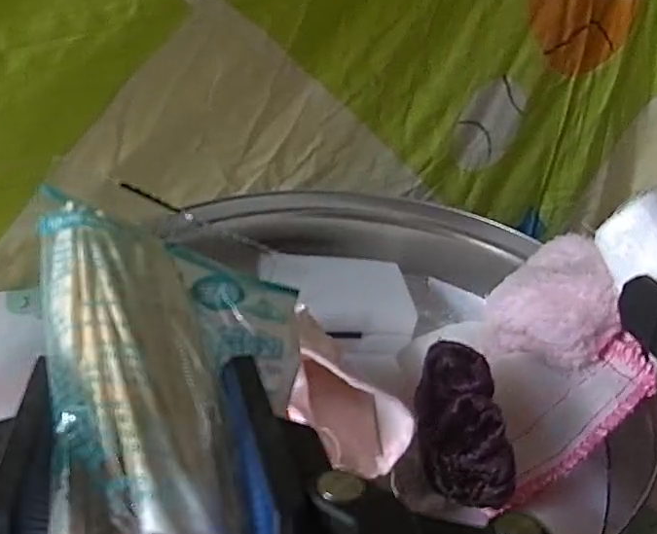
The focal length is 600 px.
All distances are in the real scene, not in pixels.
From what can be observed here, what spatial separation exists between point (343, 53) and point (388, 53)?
0.032 m

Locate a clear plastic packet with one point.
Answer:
(132, 388)

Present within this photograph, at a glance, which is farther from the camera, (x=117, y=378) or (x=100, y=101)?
(x=100, y=101)

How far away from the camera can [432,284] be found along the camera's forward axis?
38.1 centimetres

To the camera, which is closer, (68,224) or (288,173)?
(68,224)

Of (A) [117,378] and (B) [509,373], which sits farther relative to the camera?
(B) [509,373]

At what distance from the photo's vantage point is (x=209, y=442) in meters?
0.102

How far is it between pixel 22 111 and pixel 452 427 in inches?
10.03

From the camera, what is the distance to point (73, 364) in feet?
0.334

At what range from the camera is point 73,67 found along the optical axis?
0.889ft

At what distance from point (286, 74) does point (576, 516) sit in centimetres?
28.4

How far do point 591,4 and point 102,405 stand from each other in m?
0.446

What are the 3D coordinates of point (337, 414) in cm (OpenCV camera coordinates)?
(0.4, 4.7, 18.9)

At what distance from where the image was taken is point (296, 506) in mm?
82

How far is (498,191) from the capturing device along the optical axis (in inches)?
17.61

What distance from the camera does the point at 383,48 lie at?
0.359 meters

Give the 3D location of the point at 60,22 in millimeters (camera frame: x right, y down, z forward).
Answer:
(-127, -122, 254)

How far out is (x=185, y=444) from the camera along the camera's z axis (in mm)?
98
